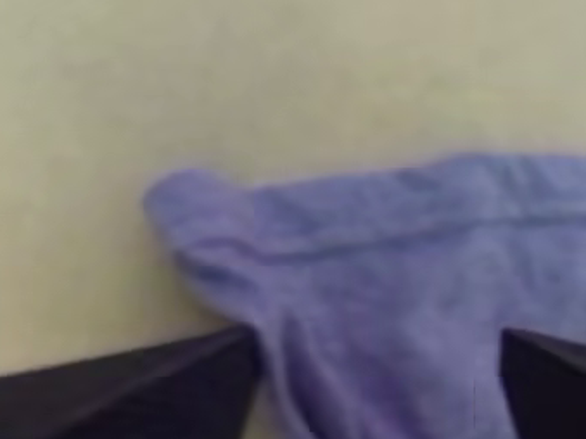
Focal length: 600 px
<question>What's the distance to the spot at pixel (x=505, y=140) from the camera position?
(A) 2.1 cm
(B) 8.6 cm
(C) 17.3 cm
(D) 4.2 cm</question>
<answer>C</answer>
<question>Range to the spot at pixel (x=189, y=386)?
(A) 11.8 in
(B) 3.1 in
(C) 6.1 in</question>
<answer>B</answer>
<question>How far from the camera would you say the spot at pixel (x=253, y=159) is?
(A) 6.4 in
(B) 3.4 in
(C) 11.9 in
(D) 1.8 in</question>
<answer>A</answer>
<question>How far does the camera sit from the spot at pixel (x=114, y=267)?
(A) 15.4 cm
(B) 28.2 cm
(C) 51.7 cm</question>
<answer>A</answer>
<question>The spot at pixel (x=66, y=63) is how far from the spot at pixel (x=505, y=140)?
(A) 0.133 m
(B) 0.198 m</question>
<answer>A</answer>
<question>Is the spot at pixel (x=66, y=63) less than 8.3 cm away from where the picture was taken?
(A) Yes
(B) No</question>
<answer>B</answer>
